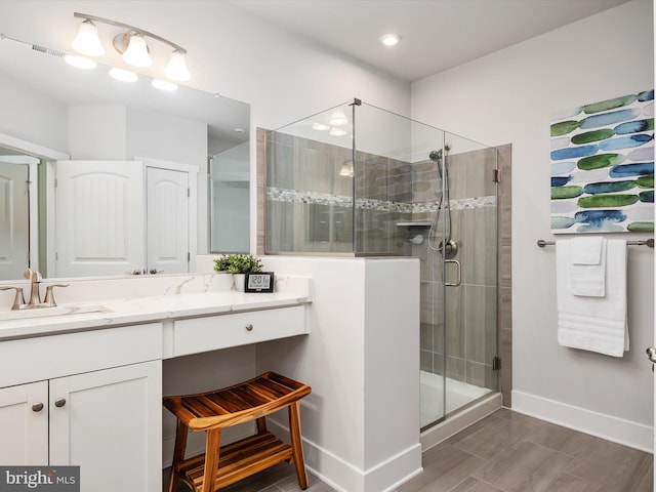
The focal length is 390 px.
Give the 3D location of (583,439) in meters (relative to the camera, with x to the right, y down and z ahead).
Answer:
(1.50, 1.13, 2.30)

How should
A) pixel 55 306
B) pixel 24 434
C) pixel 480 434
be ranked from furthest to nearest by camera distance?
pixel 480 434 > pixel 55 306 > pixel 24 434

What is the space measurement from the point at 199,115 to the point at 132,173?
1.65ft

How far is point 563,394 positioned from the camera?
2504 mm

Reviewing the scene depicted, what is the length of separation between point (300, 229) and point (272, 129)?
0.69 metres

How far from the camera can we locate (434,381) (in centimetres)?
230

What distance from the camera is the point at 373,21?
8.06 feet

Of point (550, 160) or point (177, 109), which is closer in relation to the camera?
point (177, 109)

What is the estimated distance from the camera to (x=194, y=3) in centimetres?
213

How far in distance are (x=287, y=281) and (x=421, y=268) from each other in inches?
29.2

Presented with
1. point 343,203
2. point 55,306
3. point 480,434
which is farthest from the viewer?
point 480,434

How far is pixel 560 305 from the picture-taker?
2.44 m

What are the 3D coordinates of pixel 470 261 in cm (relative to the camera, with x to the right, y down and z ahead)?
(96, 11, 264)

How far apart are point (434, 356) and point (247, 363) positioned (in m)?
1.11

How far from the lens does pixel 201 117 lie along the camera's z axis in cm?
219

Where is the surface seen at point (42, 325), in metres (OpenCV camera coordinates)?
(-0.88, 0.24, 1.21)

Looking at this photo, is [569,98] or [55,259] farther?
[569,98]

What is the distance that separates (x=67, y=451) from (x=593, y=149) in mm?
2938

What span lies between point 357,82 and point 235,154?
4.01 ft

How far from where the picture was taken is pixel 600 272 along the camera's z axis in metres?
2.24

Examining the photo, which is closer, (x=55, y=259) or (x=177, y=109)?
(x=55, y=259)

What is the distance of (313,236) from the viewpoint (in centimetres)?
215

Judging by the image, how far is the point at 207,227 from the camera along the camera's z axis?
2.21 meters
